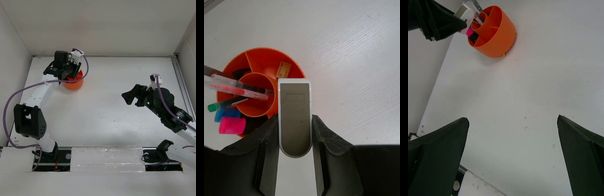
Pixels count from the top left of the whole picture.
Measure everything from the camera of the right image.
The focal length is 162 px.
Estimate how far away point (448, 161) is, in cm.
10.8
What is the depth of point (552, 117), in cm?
40.8
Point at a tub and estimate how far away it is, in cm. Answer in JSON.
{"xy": [497, 36], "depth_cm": 47.1}
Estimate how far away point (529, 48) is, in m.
0.507
